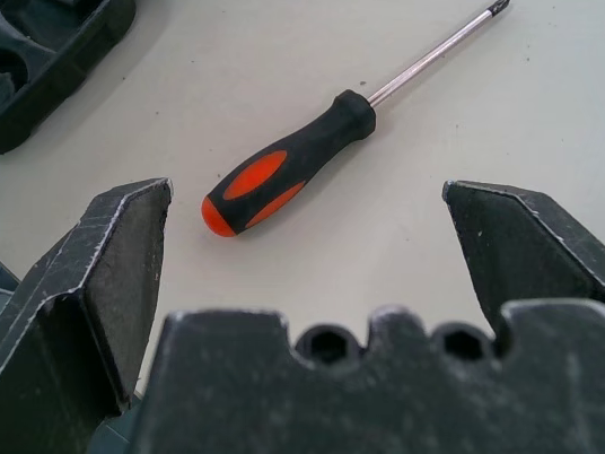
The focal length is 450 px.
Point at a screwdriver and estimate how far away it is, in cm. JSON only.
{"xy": [264, 183], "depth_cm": 19.2}
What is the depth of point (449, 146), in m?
0.204
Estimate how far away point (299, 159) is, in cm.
19.7
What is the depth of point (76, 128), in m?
0.251
